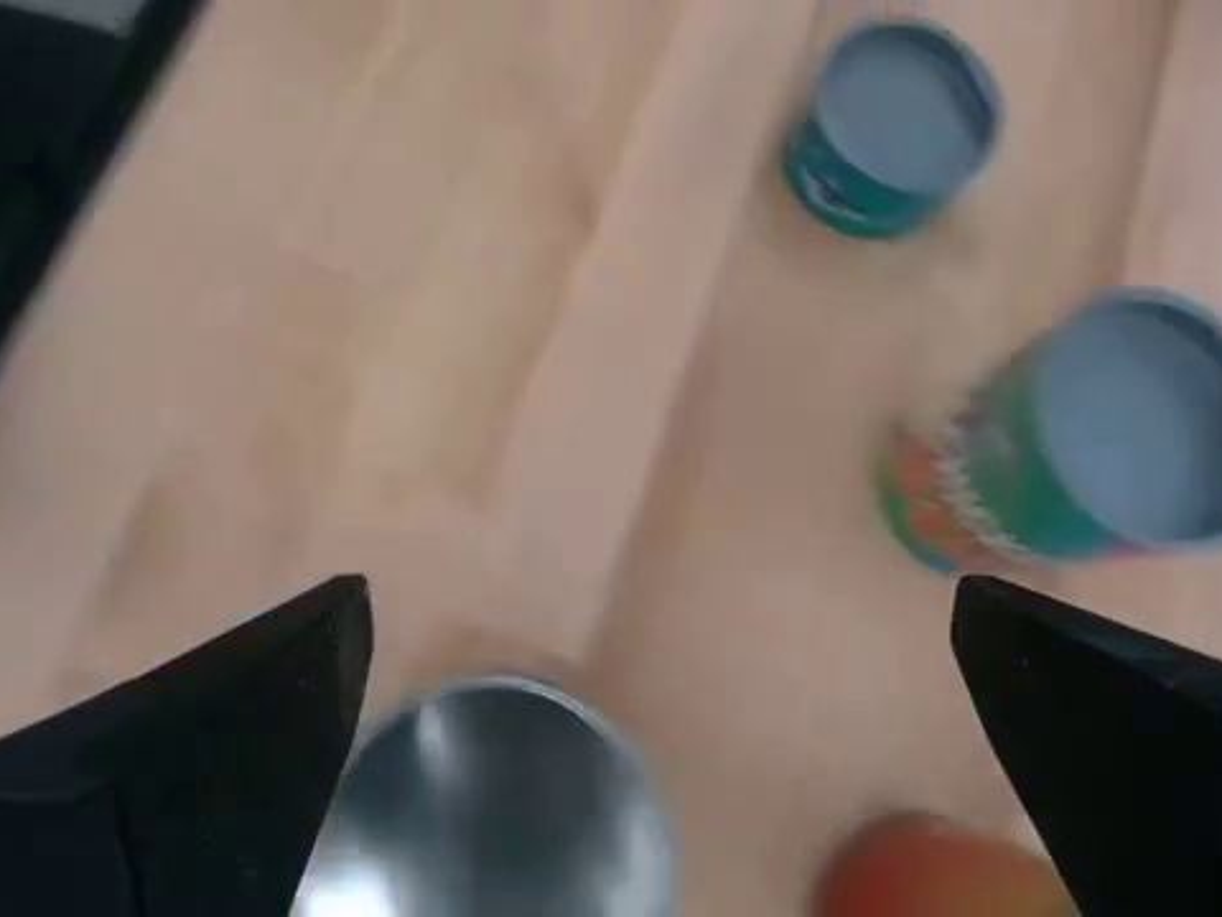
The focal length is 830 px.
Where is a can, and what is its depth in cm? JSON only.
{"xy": [894, 138], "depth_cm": 26.0}
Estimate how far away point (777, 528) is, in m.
0.259
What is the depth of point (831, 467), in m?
0.265
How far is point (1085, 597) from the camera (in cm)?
26.6
